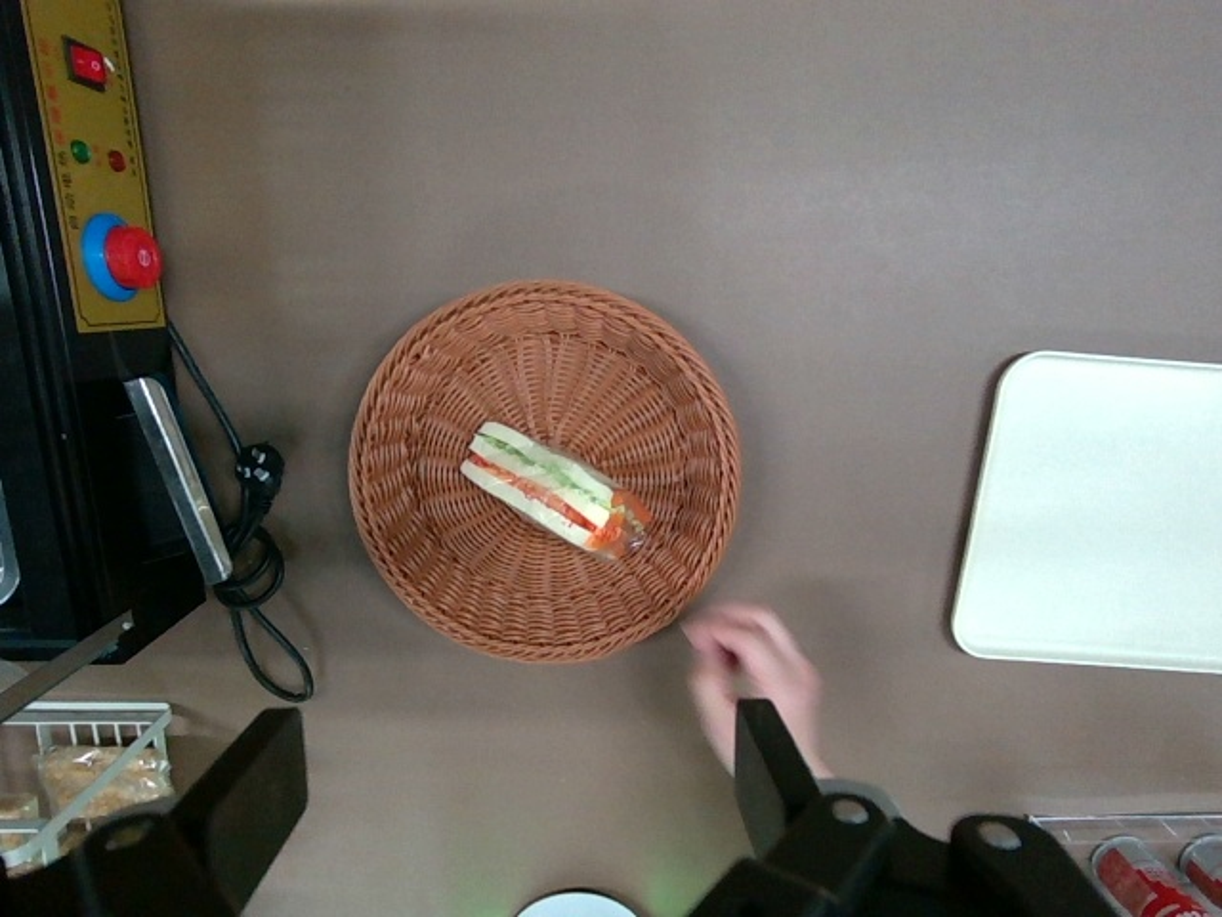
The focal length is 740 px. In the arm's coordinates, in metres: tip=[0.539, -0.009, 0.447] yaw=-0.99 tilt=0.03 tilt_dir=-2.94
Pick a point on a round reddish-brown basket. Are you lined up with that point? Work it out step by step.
Round reddish-brown basket: pixel (562, 362)
Where the gripper would land: (603, 428)
Error right in the picture: about -0.032 m
Error up in the picture: about 0.052 m
Picture right, in the arm's axes = (cos(yaw), sin(yaw)) = (cos(-0.99), sin(-0.99)) = (0.549, -0.836)
Picture up, in the arm's axes = (-sin(yaw), cos(yaw)) = (0.836, 0.549)
Move = error right * picture right + error up * picture up = -0.032 * (0.549, -0.836) + 0.052 * (0.836, 0.549) = (0.026, 0.055) m
Goal = tip + move = (0.539, -0.009) + (0.026, 0.055) = (0.565, 0.046) m
Distance to move = sqrt(0.026^2 + 0.055^2) = 0.061 m
Lined up (within 0.02 m)? 0.061 >= 0.02, so no
